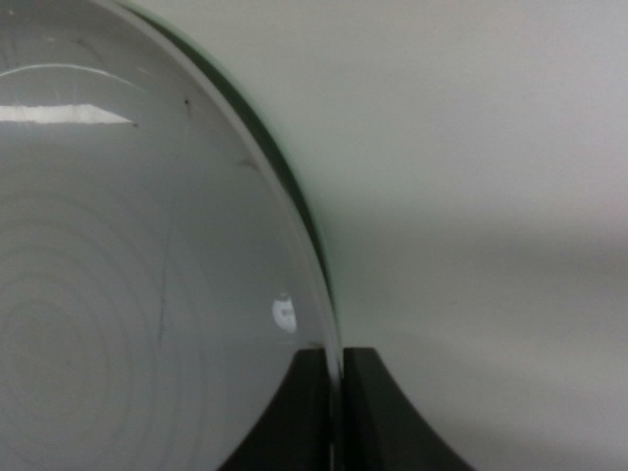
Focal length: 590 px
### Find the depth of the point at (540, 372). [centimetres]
I'd estimate 14.3 cm.

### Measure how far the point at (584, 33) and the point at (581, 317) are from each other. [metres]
I'd say 0.065 m.

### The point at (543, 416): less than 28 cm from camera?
Yes.

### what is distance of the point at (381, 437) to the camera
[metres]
The camera is 0.083 m from the point at (381, 437).

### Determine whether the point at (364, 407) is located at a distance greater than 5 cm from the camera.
Yes.

